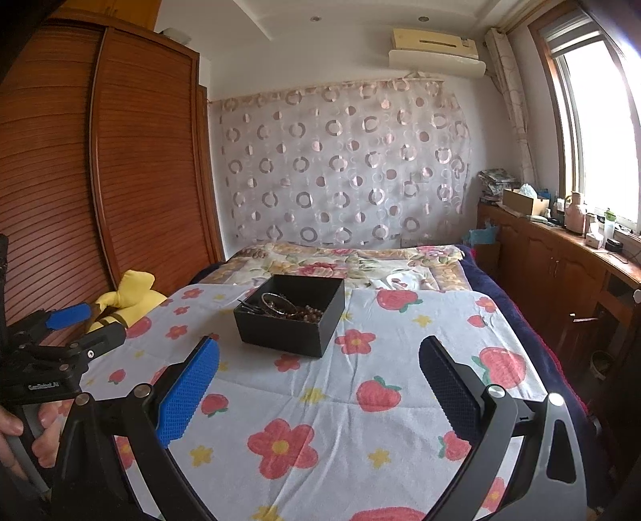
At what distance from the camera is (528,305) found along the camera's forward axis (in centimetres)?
114.1

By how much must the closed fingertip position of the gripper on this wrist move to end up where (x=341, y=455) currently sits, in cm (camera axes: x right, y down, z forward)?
(1.9, 13.1, 4.8)

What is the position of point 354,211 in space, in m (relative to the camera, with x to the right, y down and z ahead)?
(0.306, -0.516, 2.115)

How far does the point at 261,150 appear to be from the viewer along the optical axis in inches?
79.67

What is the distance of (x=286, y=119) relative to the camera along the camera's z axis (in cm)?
188.1

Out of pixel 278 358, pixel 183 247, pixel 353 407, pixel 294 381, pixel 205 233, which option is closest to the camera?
pixel 353 407

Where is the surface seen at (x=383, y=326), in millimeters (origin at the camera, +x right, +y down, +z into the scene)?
(96, 85, 358)

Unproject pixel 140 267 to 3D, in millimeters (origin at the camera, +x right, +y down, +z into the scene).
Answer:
(-773, -13, 863)

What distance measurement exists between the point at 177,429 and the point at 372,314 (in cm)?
35.7

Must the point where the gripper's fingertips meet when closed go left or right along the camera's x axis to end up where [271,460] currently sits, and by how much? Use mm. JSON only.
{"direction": "left", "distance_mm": 45}

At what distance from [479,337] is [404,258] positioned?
1070 mm

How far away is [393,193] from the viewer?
1994 mm

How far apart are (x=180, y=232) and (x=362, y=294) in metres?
1.09

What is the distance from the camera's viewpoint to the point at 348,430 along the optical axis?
203 mm

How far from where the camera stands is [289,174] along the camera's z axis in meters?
2.08

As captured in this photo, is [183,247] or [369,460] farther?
[183,247]

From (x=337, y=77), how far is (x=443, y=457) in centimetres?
239.1

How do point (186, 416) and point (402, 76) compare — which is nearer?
point (186, 416)

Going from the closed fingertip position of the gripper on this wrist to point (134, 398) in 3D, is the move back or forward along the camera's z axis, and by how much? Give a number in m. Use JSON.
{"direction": "back", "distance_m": 0.074}

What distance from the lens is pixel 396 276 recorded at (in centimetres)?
112.2

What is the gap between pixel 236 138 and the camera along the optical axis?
2002 millimetres

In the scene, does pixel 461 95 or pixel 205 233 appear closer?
pixel 205 233

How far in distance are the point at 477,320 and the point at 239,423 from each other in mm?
367

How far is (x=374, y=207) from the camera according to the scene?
2.07m

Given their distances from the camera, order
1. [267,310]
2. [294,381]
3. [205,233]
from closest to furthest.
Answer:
1. [294,381]
2. [267,310]
3. [205,233]

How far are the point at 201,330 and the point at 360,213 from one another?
192.0 centimetres

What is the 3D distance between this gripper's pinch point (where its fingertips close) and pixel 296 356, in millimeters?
203
